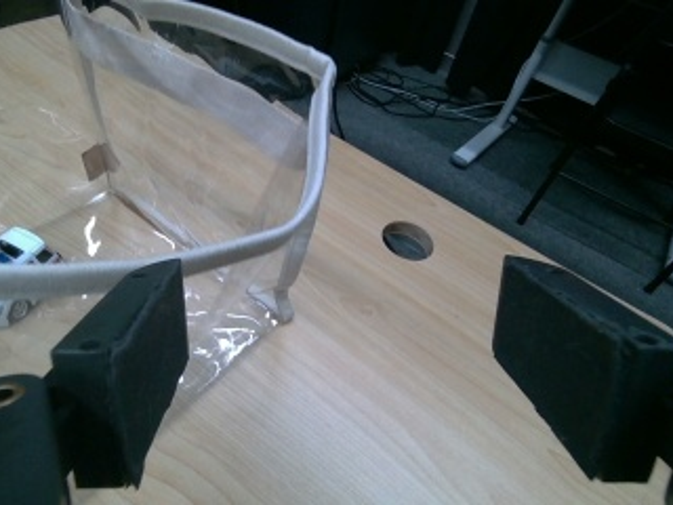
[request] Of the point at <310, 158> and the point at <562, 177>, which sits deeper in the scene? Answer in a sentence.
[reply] Out of the point at <310, 158> and the point at <562, 177>, the one further from the camera is the point at <562, 177>.
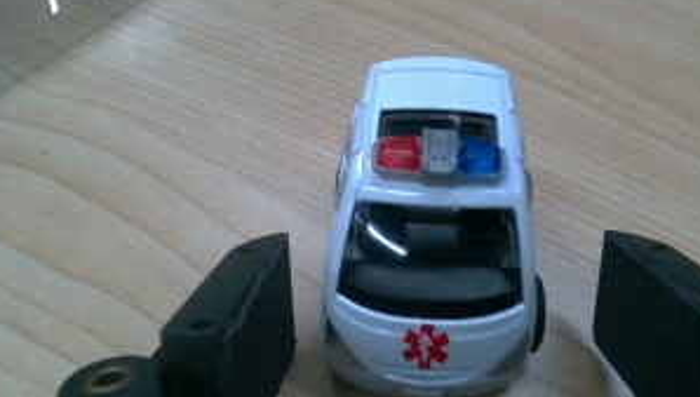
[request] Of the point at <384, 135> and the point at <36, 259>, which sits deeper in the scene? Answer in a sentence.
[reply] Out of the point at <384, 135> and the point at <36, 259>, the one further from the camera is the point at <36, 259>.
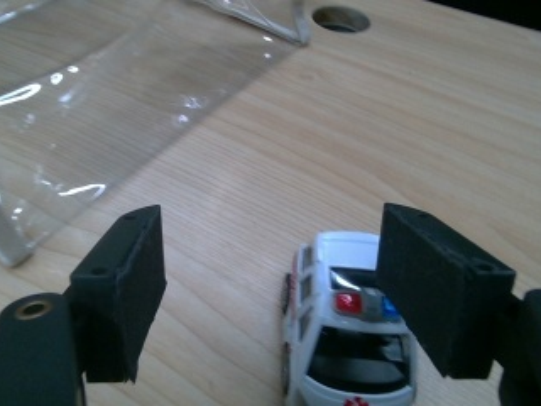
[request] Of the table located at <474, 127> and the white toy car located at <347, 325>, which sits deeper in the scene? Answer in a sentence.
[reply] Out of the table located at <474, 127> and the white toy car located at <347, 325>, the one further from the camera is the table.
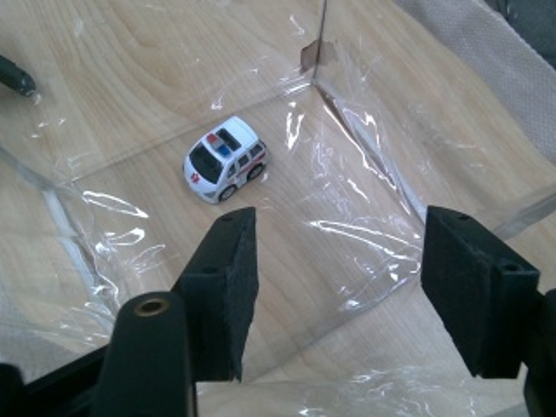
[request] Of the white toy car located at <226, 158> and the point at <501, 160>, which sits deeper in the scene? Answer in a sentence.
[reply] Out of the white toy car located at <226, 158> and the point at <501, 160>, the one further from the camera is the point at <501, 160>.
